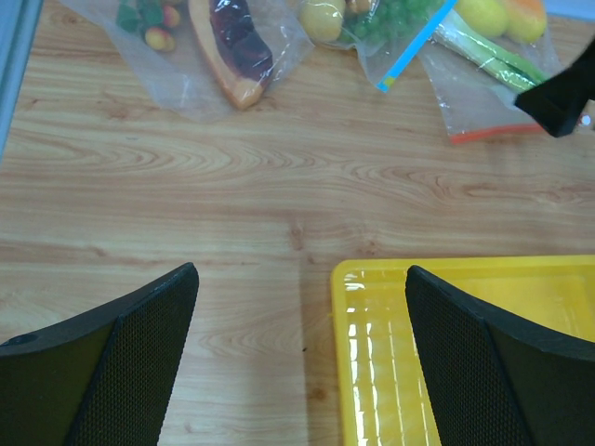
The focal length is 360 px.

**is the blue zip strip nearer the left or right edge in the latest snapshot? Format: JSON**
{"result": "right"}

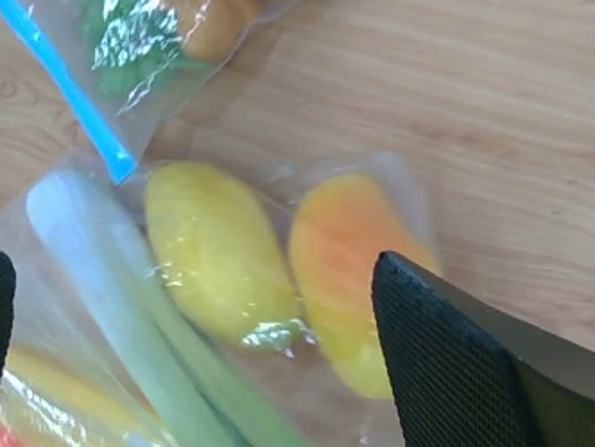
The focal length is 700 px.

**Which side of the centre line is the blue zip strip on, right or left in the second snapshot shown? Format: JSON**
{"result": "left"}

